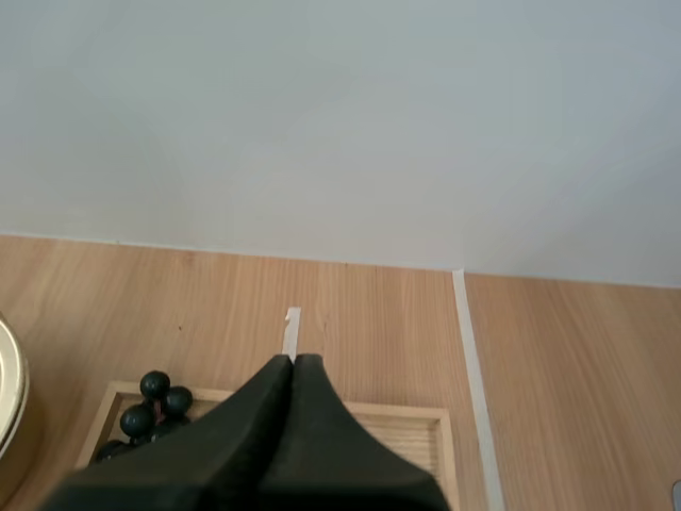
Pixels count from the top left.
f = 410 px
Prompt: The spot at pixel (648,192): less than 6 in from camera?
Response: no

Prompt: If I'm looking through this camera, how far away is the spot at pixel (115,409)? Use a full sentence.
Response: The distance between the lens and the spot at pixel (115,409) is 305 mm.

